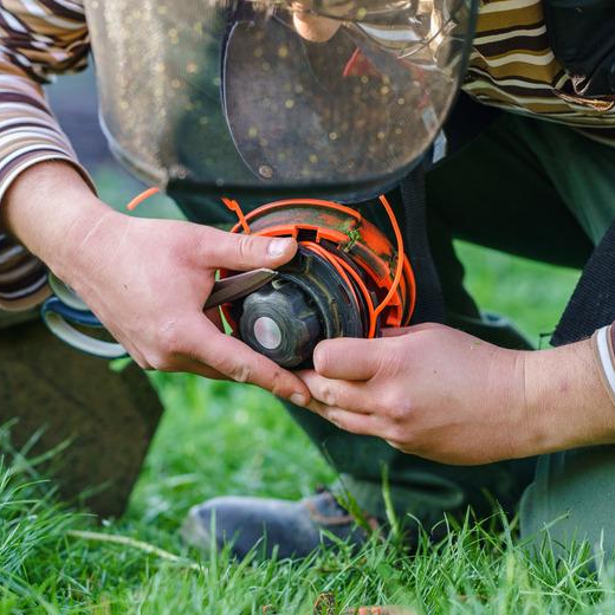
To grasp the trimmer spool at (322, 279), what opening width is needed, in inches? I'd estimate 4.4 in.
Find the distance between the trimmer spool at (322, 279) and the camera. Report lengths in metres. 0.975 m, roughly.
